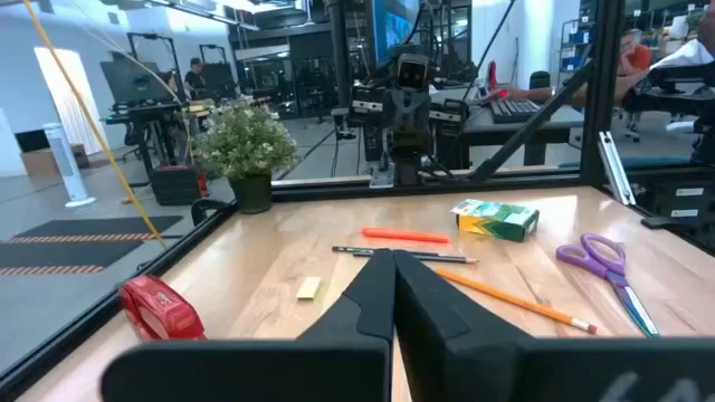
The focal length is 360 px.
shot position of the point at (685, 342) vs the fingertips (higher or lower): lower
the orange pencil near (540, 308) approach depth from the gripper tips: 21cm
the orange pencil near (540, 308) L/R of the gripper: right
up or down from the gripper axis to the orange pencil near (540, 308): down
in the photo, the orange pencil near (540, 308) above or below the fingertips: below
